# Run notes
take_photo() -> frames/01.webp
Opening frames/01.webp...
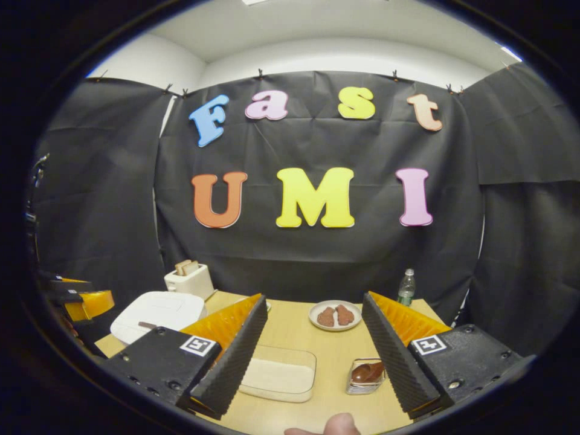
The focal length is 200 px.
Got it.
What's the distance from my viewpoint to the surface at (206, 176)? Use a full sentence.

The camera is separated from the surface at (206, 176) by 0.955 metres.

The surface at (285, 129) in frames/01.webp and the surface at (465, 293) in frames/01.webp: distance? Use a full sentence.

The surface at (465, 293) in frames/01.webp lies at a distance from the surface at (285, 129) in frames/01.webp of about 1.495 metres.

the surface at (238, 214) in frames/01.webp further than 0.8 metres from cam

yes

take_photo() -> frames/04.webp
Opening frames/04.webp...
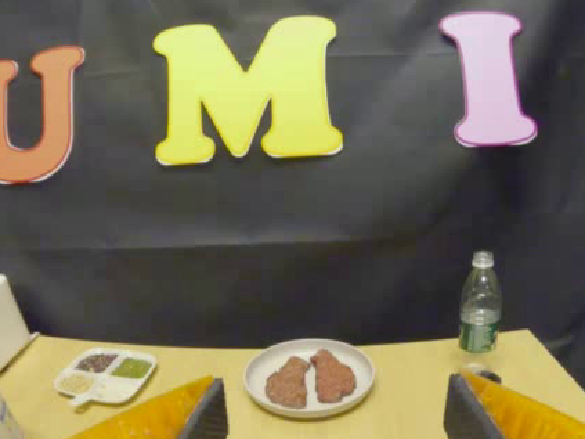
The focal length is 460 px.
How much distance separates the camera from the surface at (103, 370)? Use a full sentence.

The depth of the surface at (103, 370) is 0.697 metres.

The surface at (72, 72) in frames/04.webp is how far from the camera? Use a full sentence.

The surface at (72, 72) in frames/04.webp lies at roughly 0.809 metres from the camera.

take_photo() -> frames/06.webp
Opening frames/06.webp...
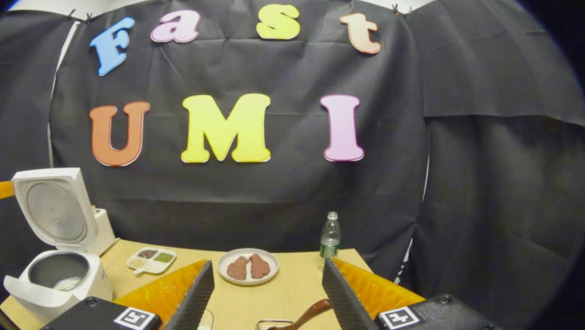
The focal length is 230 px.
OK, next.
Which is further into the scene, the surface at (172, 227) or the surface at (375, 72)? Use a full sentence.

For the surface at (172, 227) versus the surface at (375, 72), the deeper object is the surface at (375, 72).

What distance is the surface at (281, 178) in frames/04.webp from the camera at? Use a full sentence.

The surface at (281, 178) in frames/04.webp is at a depth of 0.855 metres.

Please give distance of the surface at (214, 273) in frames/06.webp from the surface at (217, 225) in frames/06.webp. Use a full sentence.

The surface at (217, 225) in frames/06.webp lies at a distance from the surface at (214, 273) in frames/06.webp of about 0.276 metres.

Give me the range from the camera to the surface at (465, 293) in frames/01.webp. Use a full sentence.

Looking through the camera, the surface at (465, 293) in frames/01.webp is about 0.705 metres away.

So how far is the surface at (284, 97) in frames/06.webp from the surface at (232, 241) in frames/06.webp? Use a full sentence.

The 3D distance between the surface at (284, 97) in frames/06.webp and the surface at (232, 241) in frames/06.webp comes to 0.729 metres.

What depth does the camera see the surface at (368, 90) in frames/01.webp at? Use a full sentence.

The distance between the camera and the surface at (368, 90) in frames/01.webp comes out to 0.870 metres.

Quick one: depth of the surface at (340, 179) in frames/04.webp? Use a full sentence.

Relative to the camera, the surface at (340, 179) in frames/04.webp sits at a depth of 0.848 metres.

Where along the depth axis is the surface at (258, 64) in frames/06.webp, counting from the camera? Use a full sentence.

From where the picture was taken, the surface at (258, 64) in frames/06.webp is about 0.895 metres away.

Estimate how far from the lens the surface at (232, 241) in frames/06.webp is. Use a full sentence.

The range from the camera to the surface at (232, 241) in frames/06.webp is 0.864 metres.

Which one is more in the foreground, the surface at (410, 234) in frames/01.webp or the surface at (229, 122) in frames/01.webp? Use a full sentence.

Weighing the surface at (410, 234) in frames/01.webp against the surface at (229, 122) in frames/01.webp for camera distance, the nearer is the surface at (410, 234) in frames/01.webp.

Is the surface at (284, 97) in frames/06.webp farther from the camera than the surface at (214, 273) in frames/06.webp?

yes

